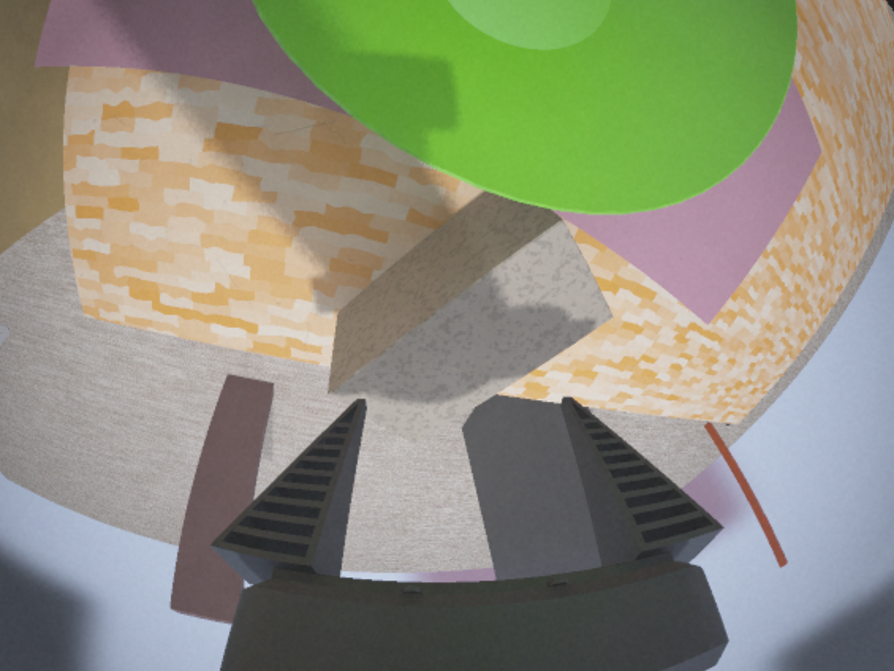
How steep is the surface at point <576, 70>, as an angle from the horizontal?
46 deg
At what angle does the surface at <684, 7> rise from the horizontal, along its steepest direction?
47 deg
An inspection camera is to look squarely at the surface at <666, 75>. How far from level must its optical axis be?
43 deg
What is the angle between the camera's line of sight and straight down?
40 deg
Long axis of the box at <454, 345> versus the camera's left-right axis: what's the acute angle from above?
38 deg
